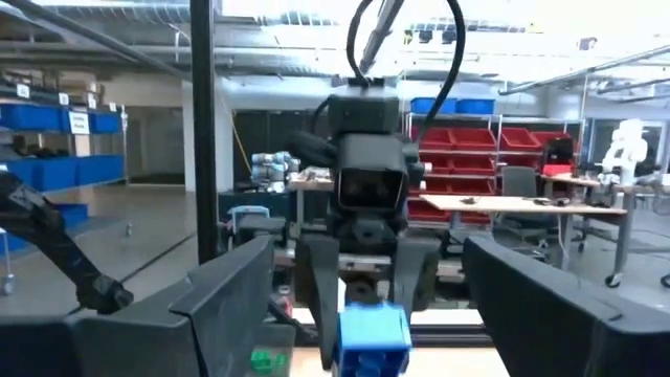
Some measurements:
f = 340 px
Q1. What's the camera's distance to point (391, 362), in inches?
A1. About 6.2 in.

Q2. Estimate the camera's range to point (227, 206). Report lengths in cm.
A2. Somewhere near 273.2 cm.

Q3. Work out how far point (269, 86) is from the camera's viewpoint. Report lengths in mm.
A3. About 5306 mm.

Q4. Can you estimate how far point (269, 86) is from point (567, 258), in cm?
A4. 460.8 cm or so.

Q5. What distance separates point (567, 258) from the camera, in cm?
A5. Roughly 375.5 cm.

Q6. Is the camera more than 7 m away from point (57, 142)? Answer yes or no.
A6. no

